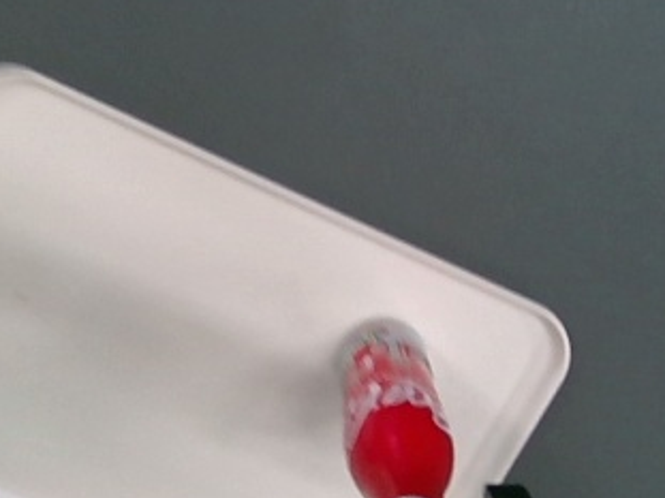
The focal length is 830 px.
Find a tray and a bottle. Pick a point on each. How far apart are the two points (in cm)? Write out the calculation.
Tray: at (127, 343), depth ≈ 49.1 cm
Bottle: at (398, 441), depth ≈ 37.0 cm
Gap in the image plane ≈ 14.7 cm
Depth gap = 49.1 − 37.0 = 12.1 cm
Straight-line distance = √(gap in the image plane² + depth gap²) = √(14.7² + 12.1²) = 19.0 cm
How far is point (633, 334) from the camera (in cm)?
49.1
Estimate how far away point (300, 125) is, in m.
0.462
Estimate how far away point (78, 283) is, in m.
0.482
